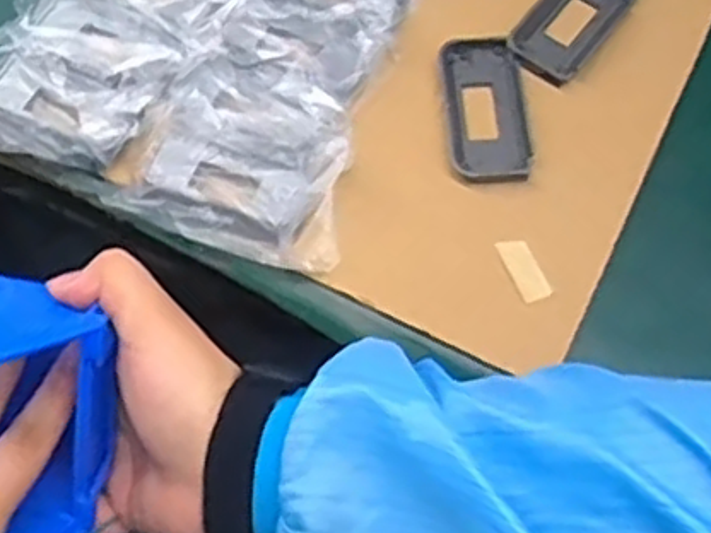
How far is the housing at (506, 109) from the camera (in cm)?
46.1
